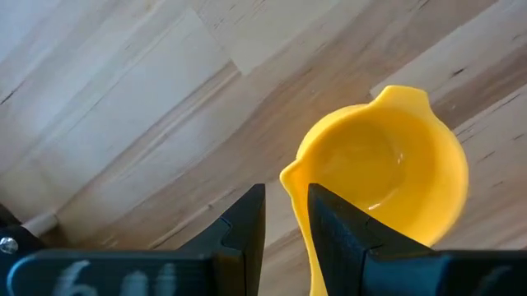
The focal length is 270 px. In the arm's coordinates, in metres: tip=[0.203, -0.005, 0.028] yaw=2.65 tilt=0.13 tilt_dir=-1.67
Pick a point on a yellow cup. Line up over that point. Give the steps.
Yellow cup: at (380, 153)
Spot straight below the gripper: (289, 193)
Error right in the image ≈ 0.049 m
Error up in the image ≈ 0.009 m
Image right, in the arm's axes = (cos(yaw), sin(yaw)) = (cos(2.65), sin(2.65)) = (-0.882, 0.472)
Image up, in the arm's axes = (-sin(yaw), cos(yaw)) = (-0.472, -0.882)
Move = error right · image right + error up · image up = 0.049 · (-0.882, 0.472) + 0.009 · (-0.472, -0.882) = (-0.047, 0.015) m
Goal = tip + move = (0.203, -0.005) + (-0.047, 0.015) = (0.156, 0.010) m
Distance to move = √((-0.047)² + 0.015²) = 0.049 m
Lined up to begin with (within 0.02 m)? 0.049 ≥ 0.02, so no
